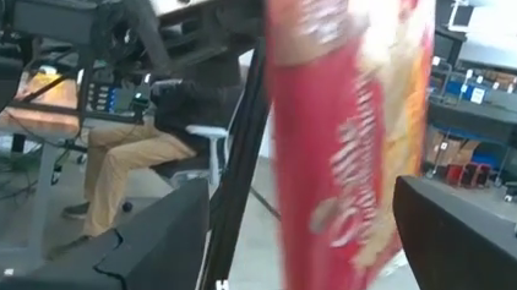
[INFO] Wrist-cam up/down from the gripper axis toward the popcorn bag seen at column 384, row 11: up
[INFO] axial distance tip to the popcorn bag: 3.4 cm
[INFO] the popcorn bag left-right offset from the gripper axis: 2.6 cm to the right
